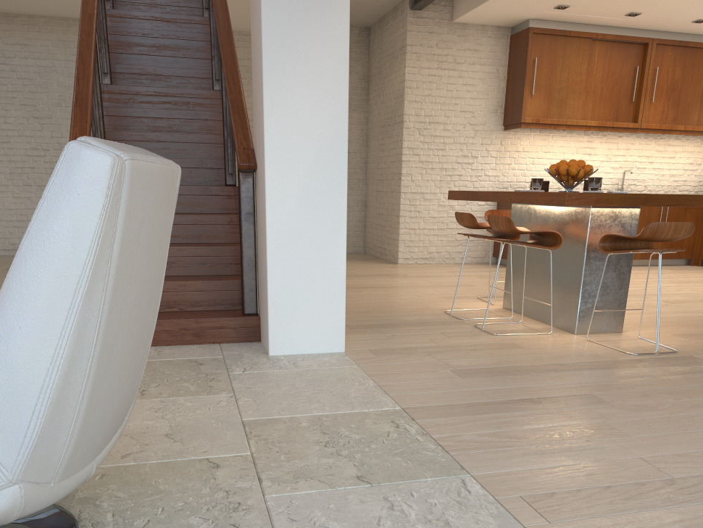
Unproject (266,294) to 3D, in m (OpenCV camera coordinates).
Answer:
(-0.48, 0.17, 3.57)

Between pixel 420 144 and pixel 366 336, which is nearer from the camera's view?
pixel 366 336

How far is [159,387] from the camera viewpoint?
294 cm

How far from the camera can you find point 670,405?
280cm

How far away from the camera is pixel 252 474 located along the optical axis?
2.01 m

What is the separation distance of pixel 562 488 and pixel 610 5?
6.67 metres

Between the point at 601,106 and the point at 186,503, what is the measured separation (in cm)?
789

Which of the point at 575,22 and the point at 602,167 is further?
the point at 602,167

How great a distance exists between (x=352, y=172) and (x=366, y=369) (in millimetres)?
6536

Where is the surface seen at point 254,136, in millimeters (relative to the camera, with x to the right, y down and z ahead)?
(-553, -709, 3815)

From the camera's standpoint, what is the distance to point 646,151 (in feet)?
29.6

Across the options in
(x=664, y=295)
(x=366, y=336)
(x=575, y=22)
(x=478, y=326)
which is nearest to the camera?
(x=366, y=336)

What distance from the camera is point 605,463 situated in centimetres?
215

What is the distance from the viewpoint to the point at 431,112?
8.17 meters

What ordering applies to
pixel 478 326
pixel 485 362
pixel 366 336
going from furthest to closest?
pixel 478 326
pixel 366 336
pixel 485 362

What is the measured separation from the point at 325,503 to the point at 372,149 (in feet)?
25.7

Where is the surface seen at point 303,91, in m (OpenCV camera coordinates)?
(-0.25, -0.86, 3.47)

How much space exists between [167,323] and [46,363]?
263cm

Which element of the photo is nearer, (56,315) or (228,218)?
(56,315)

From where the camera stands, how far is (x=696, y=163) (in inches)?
364

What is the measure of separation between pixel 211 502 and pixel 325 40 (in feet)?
8.14

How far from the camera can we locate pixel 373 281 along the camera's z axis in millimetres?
6716

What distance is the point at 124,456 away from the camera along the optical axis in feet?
7.01
